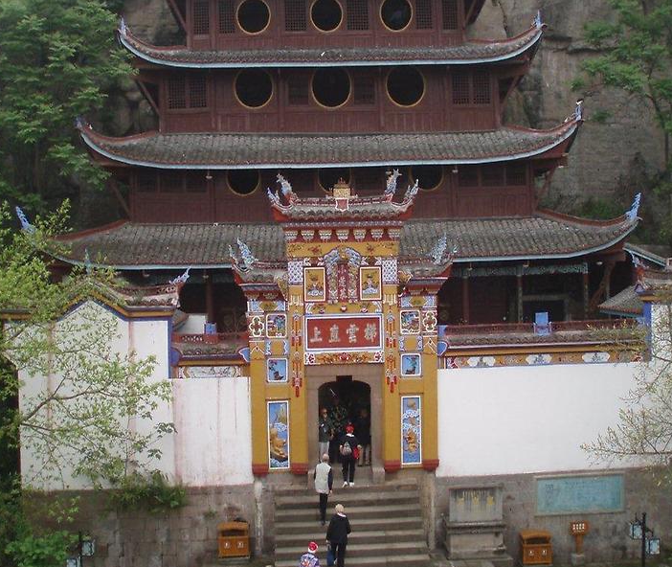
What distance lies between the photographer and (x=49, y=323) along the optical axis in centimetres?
1639

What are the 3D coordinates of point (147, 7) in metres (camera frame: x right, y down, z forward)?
(-7.70, -11.30, 33.13)

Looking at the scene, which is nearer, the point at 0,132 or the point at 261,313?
the point at 261,313

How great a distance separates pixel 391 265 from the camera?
17572mm

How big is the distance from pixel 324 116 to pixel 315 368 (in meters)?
11.6

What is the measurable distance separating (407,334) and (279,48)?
13.0 metres

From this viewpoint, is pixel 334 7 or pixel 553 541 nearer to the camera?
pixel 553 541

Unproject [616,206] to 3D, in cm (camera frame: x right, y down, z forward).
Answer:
(1125, -309, 3265)

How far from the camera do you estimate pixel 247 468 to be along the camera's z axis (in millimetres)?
17573

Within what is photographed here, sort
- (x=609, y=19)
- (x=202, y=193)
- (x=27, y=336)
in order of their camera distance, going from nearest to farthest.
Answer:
(x=27, y=336), (x=202, y=193), (x=609, y=19)

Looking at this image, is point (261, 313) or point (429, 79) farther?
point (429, 79)

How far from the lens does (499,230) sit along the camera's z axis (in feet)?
83.5

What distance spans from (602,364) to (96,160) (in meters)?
15.8

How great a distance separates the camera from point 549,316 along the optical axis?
87.4 feet

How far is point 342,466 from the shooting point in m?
18.1

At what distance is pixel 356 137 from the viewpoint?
26453 mm

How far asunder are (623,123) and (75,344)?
26.3 m

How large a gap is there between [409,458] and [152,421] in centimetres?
562

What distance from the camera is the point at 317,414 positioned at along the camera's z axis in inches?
701

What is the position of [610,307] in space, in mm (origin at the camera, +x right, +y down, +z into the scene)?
(7244, 646, 21499)

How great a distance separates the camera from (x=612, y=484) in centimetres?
1810

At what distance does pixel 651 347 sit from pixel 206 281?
41.7ft

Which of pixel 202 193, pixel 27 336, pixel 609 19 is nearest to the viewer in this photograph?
pixel 27 336
